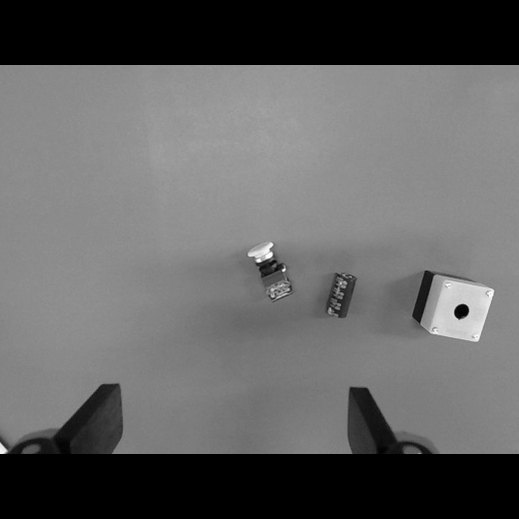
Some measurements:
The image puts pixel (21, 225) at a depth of 22.0 inches.
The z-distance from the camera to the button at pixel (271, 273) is 21.4 inches.
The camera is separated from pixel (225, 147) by 21.1 inches.
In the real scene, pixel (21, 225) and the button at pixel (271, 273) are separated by 14.5 inches, point to point.
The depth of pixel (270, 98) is 20.5 inches.
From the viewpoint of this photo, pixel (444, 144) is 21.0 inches away.
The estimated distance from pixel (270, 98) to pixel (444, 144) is 9.9 inches.
